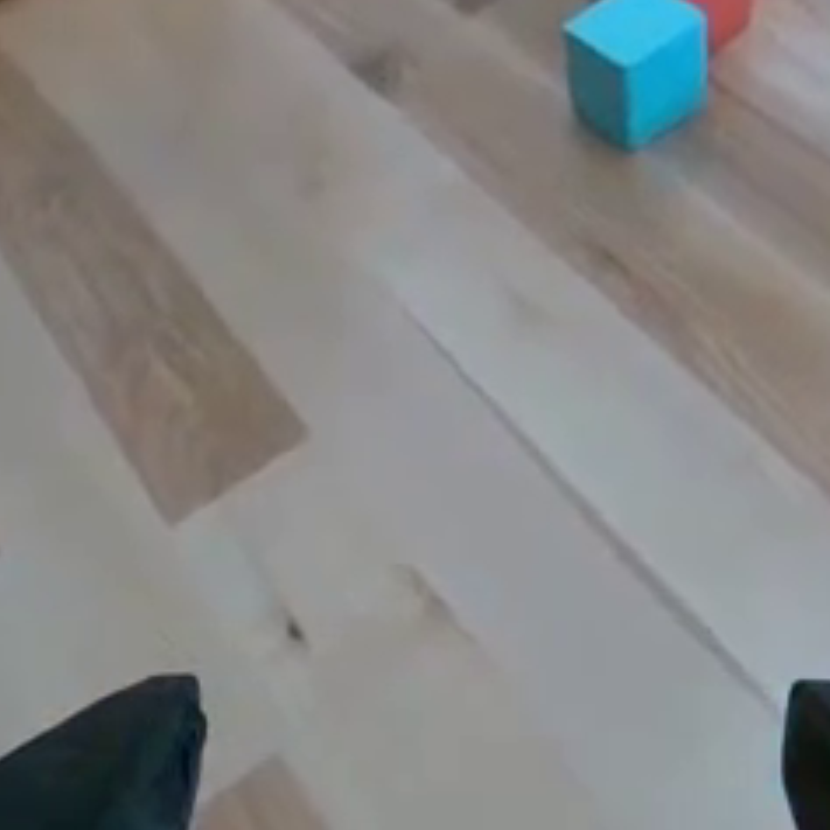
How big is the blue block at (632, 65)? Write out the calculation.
Actual span ≈ 4.3 cm
Edge pixels: (575, 104), (703, 18)
Span in pixels = √((703 − 575)² + (104 − 18)²) = 154 px
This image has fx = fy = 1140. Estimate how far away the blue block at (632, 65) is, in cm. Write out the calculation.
Depth = focal length × actual span / span in pixels = 1140 × 4.3 / 154 = 31.8 cm
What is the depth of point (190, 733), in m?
0.106
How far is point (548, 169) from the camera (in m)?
0.346
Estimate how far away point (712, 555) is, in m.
0.268
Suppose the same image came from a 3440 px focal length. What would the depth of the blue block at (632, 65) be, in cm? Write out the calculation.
Depth = focal length × actual span / span in pixels = 3440 × 4.3 / 154 = 96.1 cm
